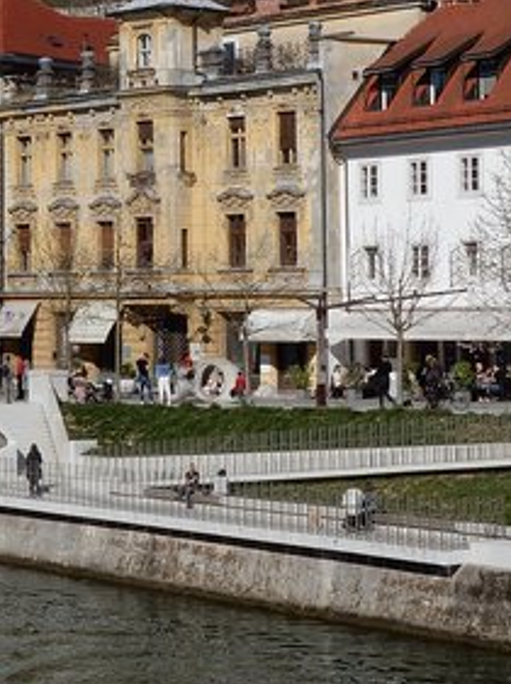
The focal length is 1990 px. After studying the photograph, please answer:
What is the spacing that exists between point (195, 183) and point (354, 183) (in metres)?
6.43

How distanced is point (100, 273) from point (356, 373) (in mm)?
11964

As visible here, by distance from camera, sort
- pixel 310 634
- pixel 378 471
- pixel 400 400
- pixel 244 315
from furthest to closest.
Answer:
pixel 244 315 > pixel 400 400 > pixel 378 471 > pixel 310 634

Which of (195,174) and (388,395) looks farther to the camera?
(195,174)

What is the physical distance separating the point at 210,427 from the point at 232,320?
45.3 feet

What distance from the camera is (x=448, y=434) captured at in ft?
143

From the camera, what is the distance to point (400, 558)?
3496 centimetres

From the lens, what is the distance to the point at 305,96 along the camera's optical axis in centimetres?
6138

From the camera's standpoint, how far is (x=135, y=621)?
36.0m

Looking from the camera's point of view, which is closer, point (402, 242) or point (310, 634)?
point (310, 634)

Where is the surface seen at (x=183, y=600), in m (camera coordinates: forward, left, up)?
(38.32, 1.38, -4.92)

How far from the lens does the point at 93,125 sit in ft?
219

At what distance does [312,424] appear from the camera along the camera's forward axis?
157 ft

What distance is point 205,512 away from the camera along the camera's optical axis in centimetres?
3950

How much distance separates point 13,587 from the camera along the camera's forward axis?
1583 inches

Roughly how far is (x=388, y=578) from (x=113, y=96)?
1324 inches

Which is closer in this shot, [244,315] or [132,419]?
[132,419]

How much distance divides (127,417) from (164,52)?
1691cm

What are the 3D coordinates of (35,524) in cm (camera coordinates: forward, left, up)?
(4355, 482, -399)

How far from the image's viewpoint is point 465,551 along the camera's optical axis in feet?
113

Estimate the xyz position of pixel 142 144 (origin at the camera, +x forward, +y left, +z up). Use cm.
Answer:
(6525, 372, 650)

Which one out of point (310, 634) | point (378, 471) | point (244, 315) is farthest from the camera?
point (244, 315)

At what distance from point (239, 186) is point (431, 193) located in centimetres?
767
